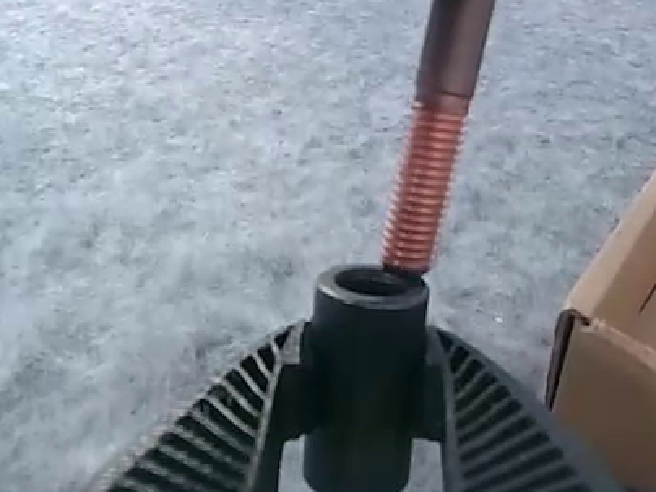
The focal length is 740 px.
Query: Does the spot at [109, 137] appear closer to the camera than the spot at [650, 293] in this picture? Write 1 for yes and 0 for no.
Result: 0
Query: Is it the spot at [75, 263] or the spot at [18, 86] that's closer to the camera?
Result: The spot at [75, 263]
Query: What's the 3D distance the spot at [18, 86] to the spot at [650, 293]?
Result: 26.5 cm
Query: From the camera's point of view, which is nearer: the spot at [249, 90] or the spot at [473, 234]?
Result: The spot at [473, 234]
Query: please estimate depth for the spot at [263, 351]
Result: 11.5 cm
